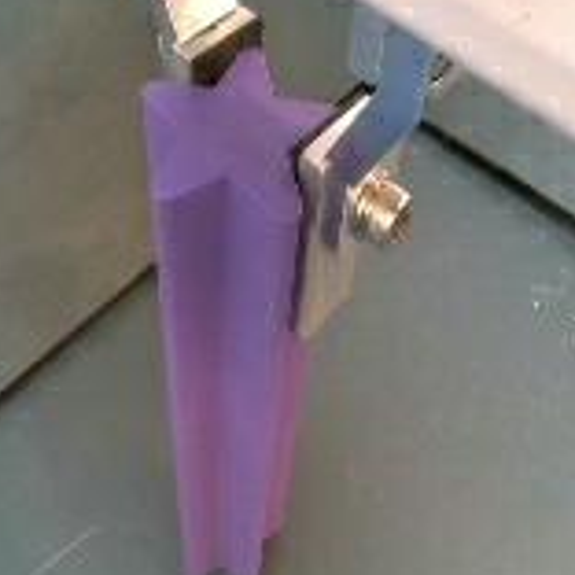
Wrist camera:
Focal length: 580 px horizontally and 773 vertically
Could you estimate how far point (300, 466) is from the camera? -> 252 mm
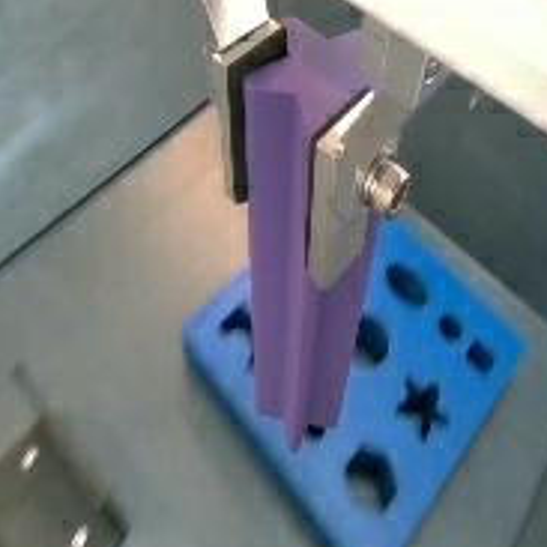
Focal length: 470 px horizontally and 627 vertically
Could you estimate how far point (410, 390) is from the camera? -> 414 mm
